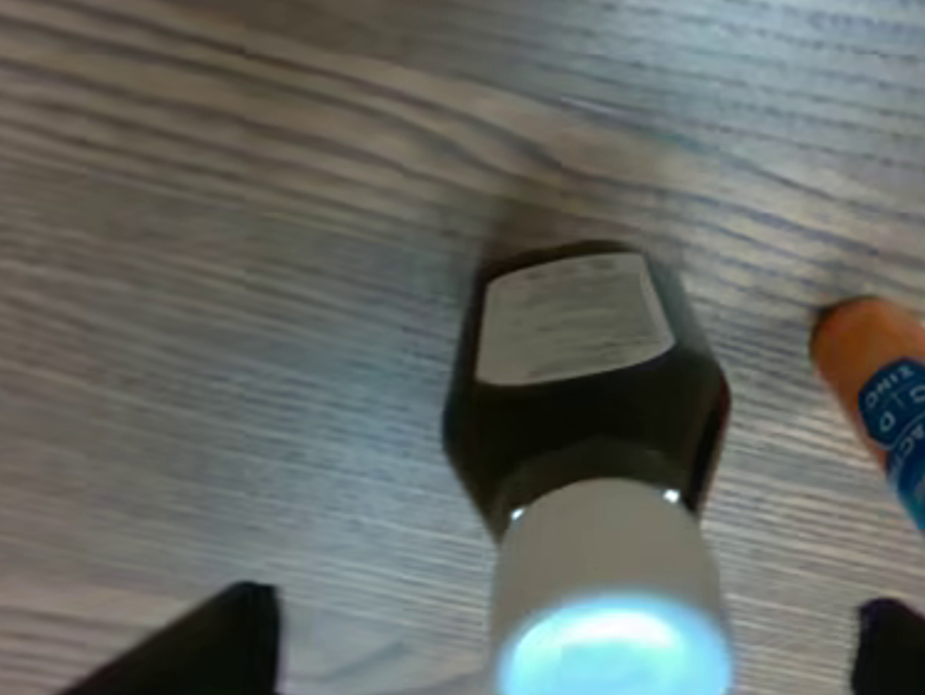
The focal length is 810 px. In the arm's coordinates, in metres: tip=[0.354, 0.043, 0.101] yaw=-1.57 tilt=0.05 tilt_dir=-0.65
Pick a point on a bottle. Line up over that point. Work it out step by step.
Bottle: pixel (592, 401)
Where the gripper would land: (557, 628)
Error right in the image ≈ 0.006 m
Error up in the image ≈ 0.012 m
Image right, in the arm's axes = (cos(yaw), sin(yaw)) = (cos(-1.57), sin(-1.57)) = (0.001, -1.000)
Image up, in the arm's axes = (-sin(yaw), cos(yaw)) = (1.000, 0.001)
Move = error right × image right + error up × image up = 0.006 × (0.001, -1.000) + 0.012 × (1.000, 0.001) = (0.012, -0.006) m
Goal = tip + move = (0.354, 0.043) + (0.012, -0.006) = (0.366, 0.037) m
Distance to move = √(0.012² + (-0.006)²) = 0.013 m
Already lined up (within 0.02 m)? 0.013 < 0.02, so yes
